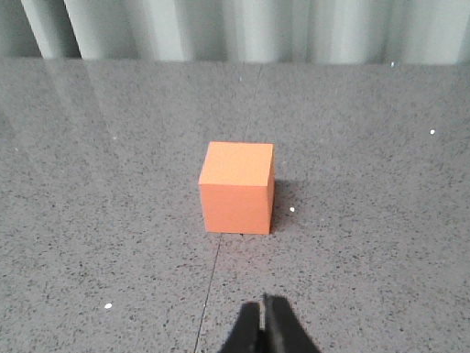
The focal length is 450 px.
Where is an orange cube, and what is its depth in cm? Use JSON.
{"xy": [236, 179], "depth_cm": 38.8}
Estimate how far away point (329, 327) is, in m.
0.35
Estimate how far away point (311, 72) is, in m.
0.64
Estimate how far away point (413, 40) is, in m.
0.65
